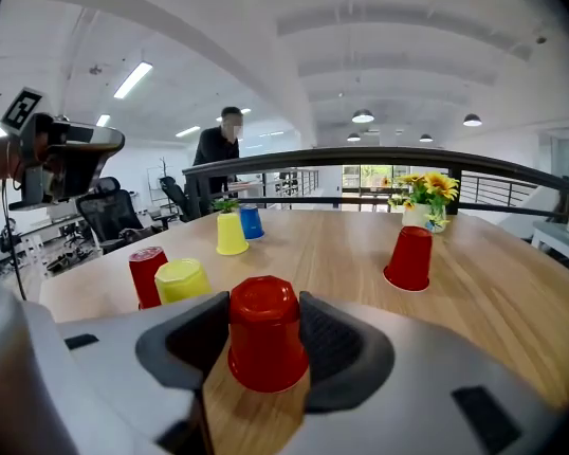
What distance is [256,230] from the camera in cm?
40.7

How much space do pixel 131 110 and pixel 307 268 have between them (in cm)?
615.1

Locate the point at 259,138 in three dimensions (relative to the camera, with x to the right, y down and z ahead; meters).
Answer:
(-0.864, -3.292, 5.301)

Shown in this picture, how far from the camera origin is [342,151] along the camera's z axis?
0.645m

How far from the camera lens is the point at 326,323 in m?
0.072

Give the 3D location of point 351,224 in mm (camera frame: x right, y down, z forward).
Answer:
(207, -6, 481)

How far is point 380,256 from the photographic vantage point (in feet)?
0.961

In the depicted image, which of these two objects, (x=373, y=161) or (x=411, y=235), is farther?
(x=373, y=161)

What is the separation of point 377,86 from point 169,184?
562.9 cm

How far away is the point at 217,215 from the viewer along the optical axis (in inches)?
26.87

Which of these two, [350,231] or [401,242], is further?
[350,231]

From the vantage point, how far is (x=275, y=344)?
83 mm

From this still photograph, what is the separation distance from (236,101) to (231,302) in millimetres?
5815

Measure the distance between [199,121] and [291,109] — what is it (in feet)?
13.219

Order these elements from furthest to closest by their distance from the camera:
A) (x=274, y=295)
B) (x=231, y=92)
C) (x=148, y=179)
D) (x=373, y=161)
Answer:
(x=148, y=179), (x=231, y=92), (x=373, y=161), (x=274, y=295)

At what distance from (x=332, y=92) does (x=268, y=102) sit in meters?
3.096

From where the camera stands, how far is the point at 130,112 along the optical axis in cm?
277.5

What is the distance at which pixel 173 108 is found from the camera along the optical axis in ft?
11.616

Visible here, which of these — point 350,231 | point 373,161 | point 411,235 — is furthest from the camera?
point 373,161

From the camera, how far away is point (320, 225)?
48.1 cm

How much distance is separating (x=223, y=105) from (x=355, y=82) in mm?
4071

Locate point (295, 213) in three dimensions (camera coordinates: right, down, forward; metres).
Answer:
(0.046, -0.057, 0.648)

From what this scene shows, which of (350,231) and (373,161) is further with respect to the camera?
(373,161)
